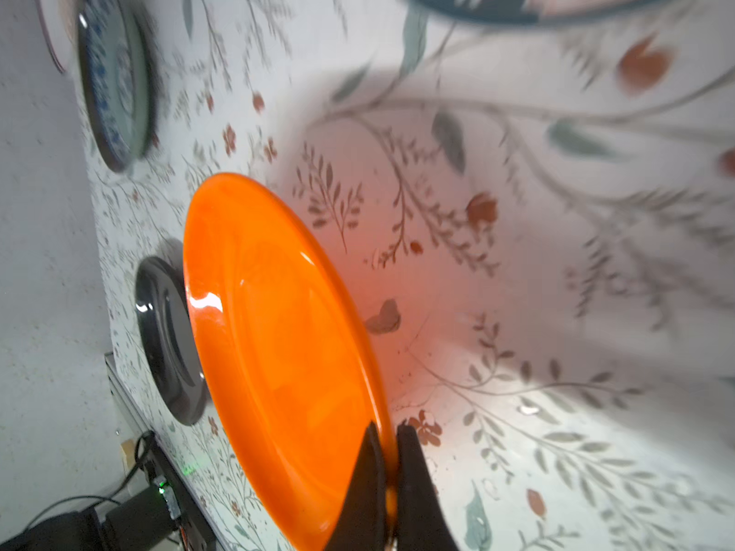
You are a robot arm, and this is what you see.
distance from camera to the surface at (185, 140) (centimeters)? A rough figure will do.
I'd estimate 25 centimeters.
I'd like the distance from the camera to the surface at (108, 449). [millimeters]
I'd estimate 663 millimeters.
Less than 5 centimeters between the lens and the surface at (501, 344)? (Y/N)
N
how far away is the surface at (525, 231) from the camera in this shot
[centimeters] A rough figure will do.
Roughly 10 centimeters.
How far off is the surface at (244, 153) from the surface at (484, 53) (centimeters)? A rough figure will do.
I'd say 15 centimeters.
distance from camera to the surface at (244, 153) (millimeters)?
I'd estimate 196 millimeters.
